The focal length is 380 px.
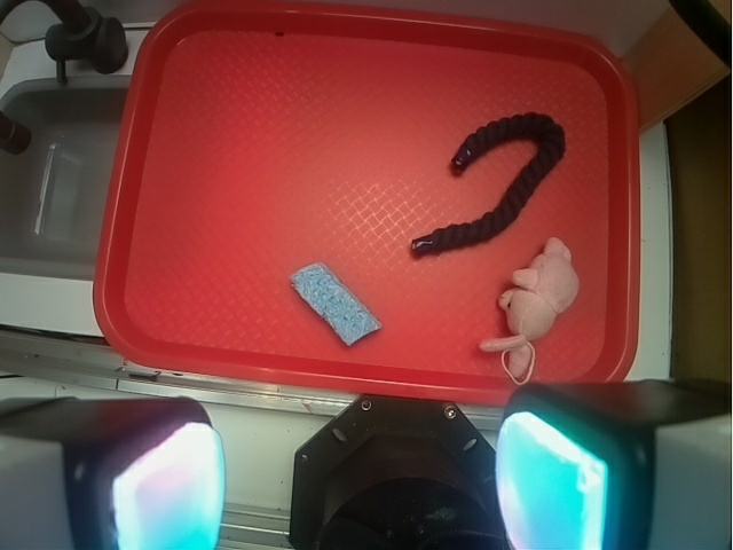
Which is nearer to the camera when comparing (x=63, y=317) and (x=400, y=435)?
(x=400, y=435)

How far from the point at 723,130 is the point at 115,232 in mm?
478

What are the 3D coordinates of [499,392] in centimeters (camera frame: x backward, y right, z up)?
(-27.0, 11.0, -8.1)

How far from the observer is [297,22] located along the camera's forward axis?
12.12 inches

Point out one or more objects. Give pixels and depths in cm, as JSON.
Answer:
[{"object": "pink bunny", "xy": [535, 299], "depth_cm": 26.0}, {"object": "red tray", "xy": [206, 114], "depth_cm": 31.0}]

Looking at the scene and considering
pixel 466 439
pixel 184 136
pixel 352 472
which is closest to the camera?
pixel 352 472

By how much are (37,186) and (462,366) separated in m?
0.40

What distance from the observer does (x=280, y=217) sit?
0.30 meters

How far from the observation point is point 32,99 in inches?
13.11

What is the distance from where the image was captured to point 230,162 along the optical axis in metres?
0.30

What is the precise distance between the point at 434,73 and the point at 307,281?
20.3 cm

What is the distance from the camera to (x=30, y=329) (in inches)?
12.17

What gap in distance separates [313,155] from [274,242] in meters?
0.08

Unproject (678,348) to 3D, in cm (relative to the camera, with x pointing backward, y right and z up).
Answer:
(-28.7, 27.1, -5.6)

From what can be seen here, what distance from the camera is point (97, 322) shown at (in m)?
0.29

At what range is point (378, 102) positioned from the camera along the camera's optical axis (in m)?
0.31

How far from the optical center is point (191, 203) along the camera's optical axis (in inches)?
11.93

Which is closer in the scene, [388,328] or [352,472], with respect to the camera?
[352,472]
